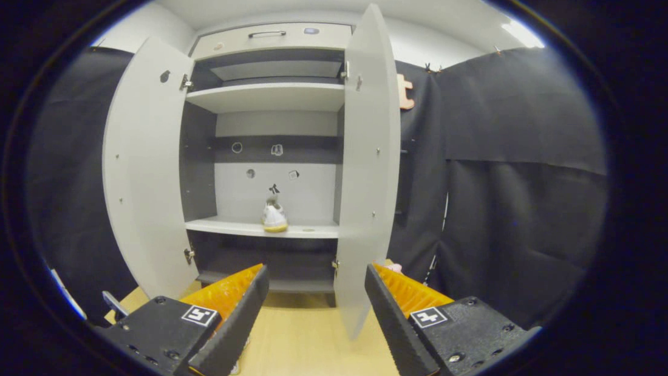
Input: How much deeper does the spot at pixel column 400, row 226 sit in the image than the spot at pixel column 371, row 285? Give it in mm. A rough figure will do. Digits only.
Output: 1015
Input: How much deeper does the spot at pixel column 292, row 72 sit in the image than the spot at pixel column 317, row 291? Give it in mm. A rough figure will do. Digits only.
Output: 132
Input: How much deeper does the spot at pixel column 420, row 203 sit in the image than the spot at pixel column 384, row 223? Give it in mm. A rough figure will do. Digits only.
Output: 879
Input: How far away from the viewer does the spot at pixel column 308, row 234 sit? Give it in mm. A rough figure will do. Digits only.
Output: 513
Input: Can you estimate how far the spot at pixel column 371, row 285 is from the spot at pixel column 400, row 226? Give it in mm. A rough figure will do. Digits only.
Output: 1103
Input: The spot at pixel column 317, row 291 from the spot at pixel column 308, row 234, distance? Give it in mm. A rough figure will do. Digits only.
Output: 204
